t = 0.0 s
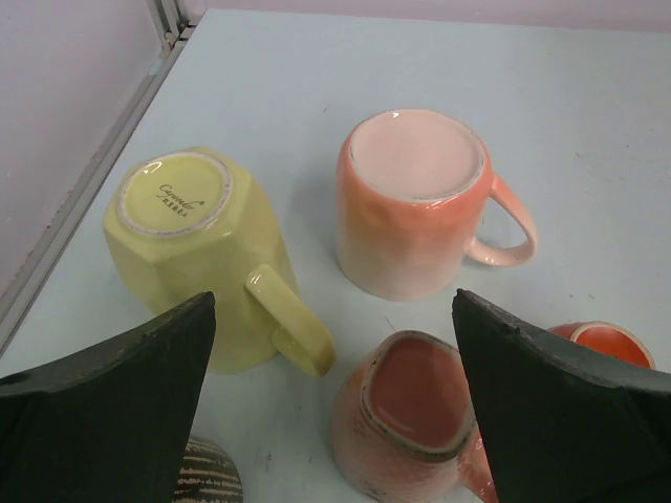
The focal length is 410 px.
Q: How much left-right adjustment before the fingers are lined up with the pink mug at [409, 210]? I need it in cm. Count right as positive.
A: 3.6
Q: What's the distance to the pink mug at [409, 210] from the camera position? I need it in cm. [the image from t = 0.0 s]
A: 19.7
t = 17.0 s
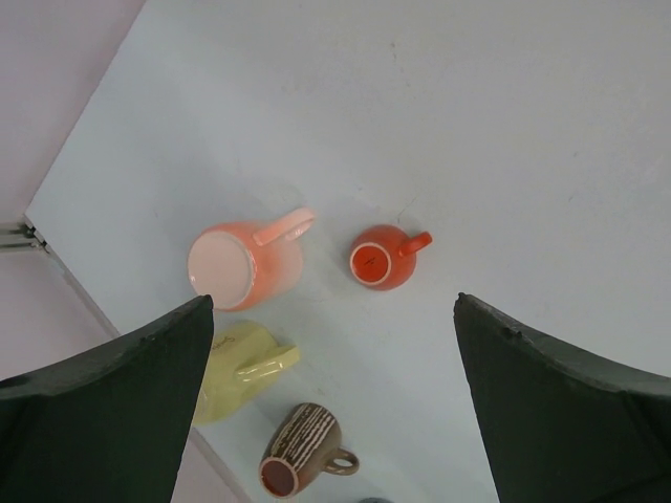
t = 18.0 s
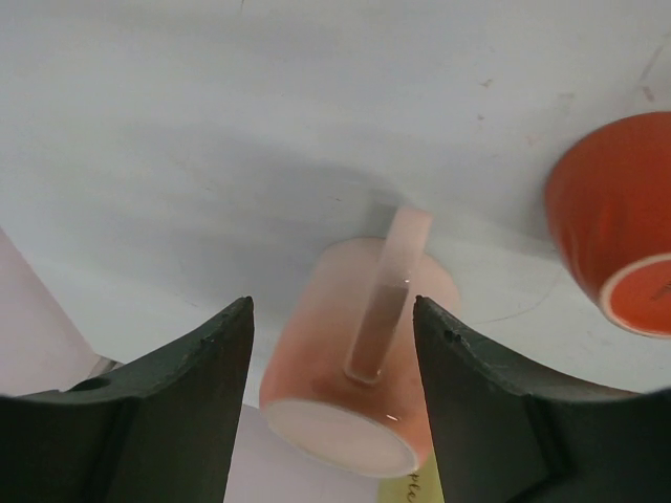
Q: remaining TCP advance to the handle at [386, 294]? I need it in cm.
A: 0.8
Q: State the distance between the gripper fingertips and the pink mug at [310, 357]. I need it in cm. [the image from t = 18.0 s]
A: 3.1
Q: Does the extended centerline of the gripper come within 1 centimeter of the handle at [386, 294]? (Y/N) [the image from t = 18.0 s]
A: N
